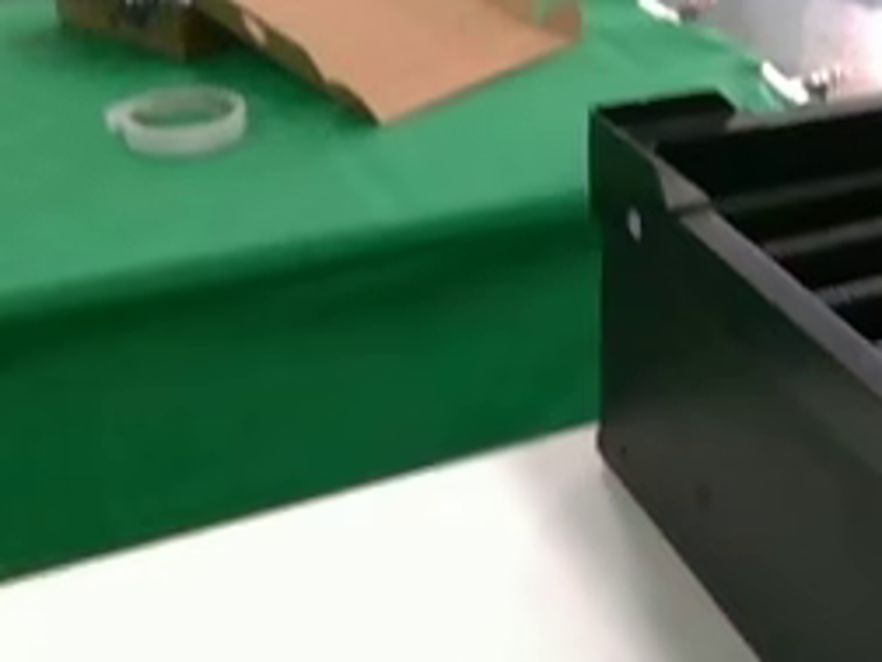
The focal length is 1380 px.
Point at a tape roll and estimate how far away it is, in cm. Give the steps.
Position in the image: (180, 117)
Endpoints: (106, 122), (246, 122)
Span in pixels = 246 − 106 = 140 px
True span ≈ 9.6 cm
Depth = focal length × true span ÷ span in pixels = 1380 × 9.6 ÷ 140 = 94.6 cm
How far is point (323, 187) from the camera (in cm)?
89.4
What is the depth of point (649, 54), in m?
1.15
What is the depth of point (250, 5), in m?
1.04
